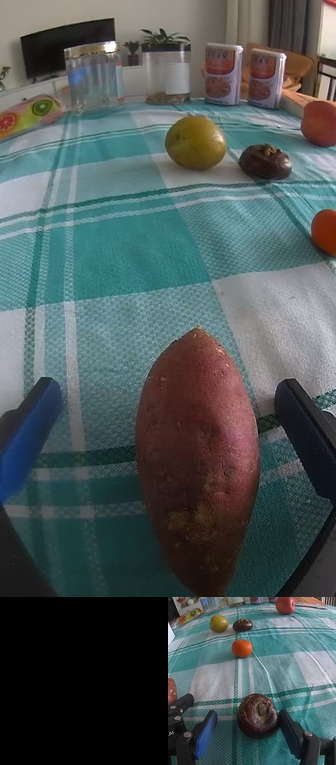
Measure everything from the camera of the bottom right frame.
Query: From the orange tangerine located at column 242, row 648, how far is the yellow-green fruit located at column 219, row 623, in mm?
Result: 128 mm.
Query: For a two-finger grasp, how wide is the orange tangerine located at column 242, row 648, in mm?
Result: 35 mm.
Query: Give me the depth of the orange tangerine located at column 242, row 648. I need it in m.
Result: 0.170 m.
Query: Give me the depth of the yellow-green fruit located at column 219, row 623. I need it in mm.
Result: 239 mm.
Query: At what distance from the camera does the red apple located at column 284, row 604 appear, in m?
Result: 0.260 m.
